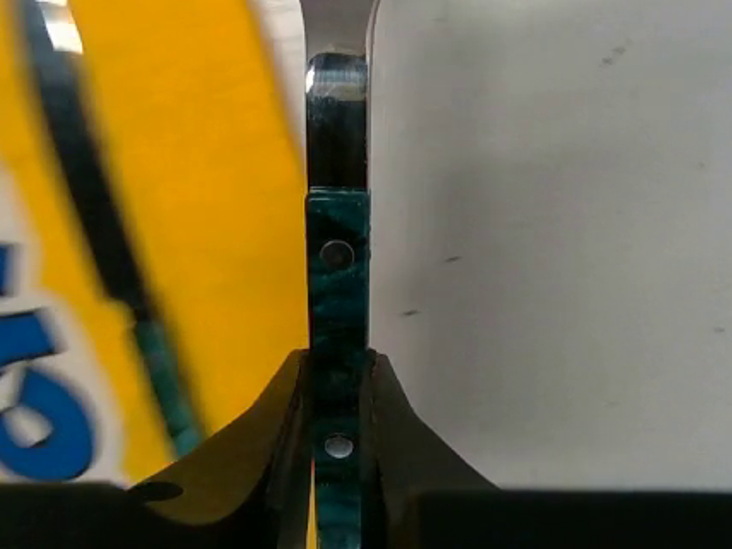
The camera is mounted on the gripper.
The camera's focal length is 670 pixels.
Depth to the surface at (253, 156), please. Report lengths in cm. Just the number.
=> 19.0
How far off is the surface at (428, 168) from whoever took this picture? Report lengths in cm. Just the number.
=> 19.1
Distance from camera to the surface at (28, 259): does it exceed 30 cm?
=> No
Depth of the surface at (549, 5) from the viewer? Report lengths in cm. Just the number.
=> 17.4
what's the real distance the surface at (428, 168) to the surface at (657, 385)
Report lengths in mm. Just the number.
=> 103
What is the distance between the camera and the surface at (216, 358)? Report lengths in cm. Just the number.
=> 21.5
